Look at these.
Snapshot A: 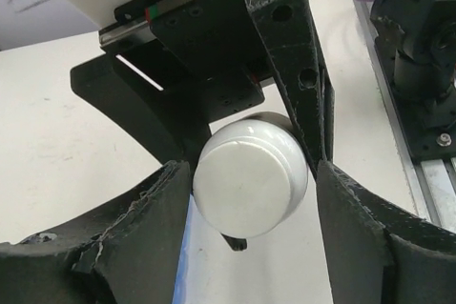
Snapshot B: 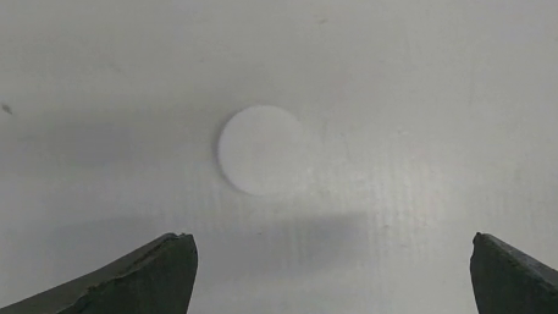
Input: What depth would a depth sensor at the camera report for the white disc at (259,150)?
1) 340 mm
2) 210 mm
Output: 2
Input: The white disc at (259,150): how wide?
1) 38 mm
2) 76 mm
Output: 1
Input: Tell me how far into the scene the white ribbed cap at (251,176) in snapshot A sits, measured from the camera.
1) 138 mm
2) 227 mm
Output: 1
